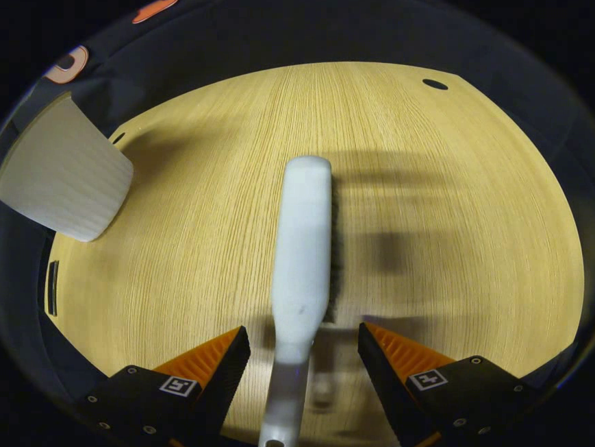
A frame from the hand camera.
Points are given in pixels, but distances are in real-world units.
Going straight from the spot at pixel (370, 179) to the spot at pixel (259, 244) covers 12.4 centimeters.
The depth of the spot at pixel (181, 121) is 36.3 centimeters.
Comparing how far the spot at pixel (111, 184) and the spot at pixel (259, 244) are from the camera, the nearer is the spot at pixel (259, 244).
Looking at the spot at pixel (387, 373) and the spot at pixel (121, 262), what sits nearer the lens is the spot at pixel (387, 373).
